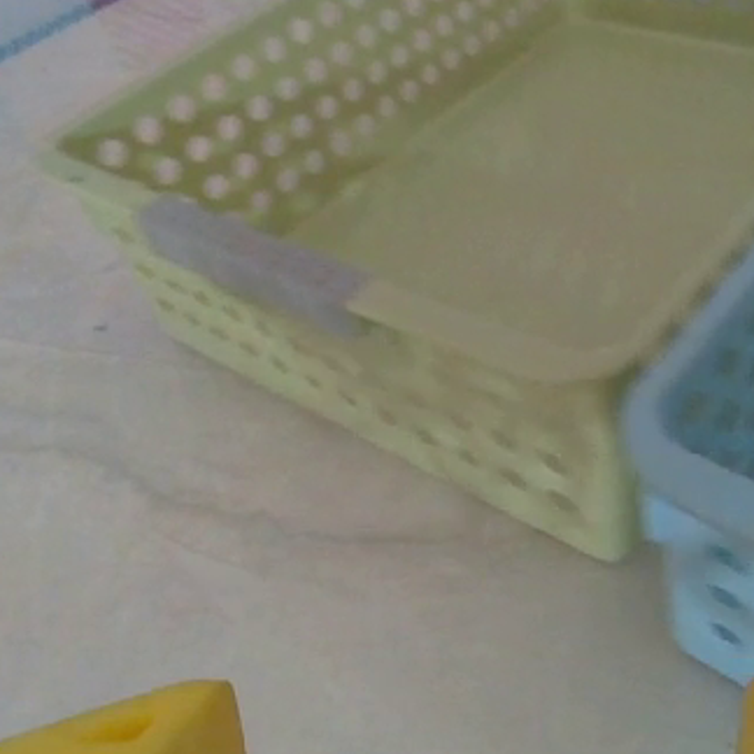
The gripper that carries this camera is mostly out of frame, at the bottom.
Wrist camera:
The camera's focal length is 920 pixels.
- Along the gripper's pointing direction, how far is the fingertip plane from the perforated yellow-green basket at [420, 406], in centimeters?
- 14.2 centimeters.
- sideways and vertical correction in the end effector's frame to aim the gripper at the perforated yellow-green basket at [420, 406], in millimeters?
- 16 millimeters left, then 37 millimeters down.
